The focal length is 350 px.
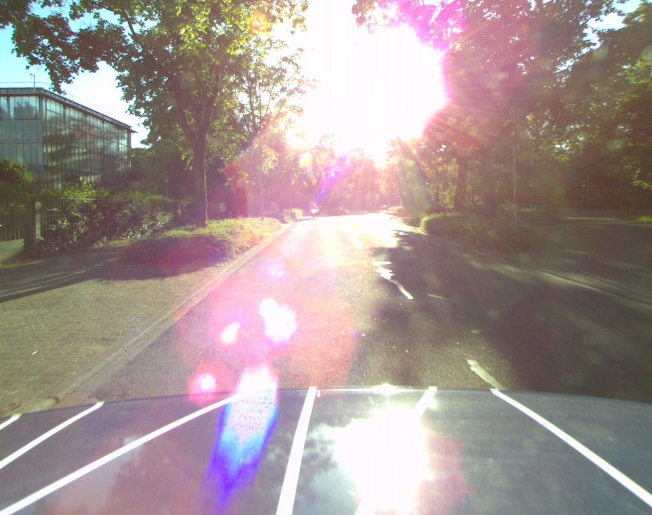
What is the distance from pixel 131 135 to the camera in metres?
42.6

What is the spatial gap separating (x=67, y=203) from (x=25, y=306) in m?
6.62

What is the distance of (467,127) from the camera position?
15.3 m

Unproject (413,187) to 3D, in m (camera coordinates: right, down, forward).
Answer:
(13.58, -11.13, 55.31)

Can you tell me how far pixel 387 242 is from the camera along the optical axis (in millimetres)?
14080

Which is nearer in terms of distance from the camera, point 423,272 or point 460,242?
point 423,272

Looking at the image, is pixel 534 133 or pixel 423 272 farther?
pixel 534 133

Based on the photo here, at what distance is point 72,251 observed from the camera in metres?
10.9

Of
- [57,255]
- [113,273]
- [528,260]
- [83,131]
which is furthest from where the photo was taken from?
[83,131]

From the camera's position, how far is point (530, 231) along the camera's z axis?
11.9 meters

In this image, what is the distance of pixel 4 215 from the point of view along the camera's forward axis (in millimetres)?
10008

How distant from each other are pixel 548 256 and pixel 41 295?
11.8m

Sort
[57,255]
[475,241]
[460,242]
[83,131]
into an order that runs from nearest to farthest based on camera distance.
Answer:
1. [57,255]
2. [475,241]
3. [460,242]
4. [83,131]

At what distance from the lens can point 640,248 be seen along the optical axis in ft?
34.9

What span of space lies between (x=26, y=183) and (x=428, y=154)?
3074cm

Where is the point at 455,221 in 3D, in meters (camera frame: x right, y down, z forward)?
(6.21, -1.83, 17.33)

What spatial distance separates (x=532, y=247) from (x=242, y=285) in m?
8.44

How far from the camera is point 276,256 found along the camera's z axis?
11483 millimetres

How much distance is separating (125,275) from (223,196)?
26.0m

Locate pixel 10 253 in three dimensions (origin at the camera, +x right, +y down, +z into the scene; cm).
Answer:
(-796, -13, 869)

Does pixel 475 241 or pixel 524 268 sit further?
pixel 475 241

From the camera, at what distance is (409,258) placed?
1022 cm

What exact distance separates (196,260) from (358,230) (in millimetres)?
12698
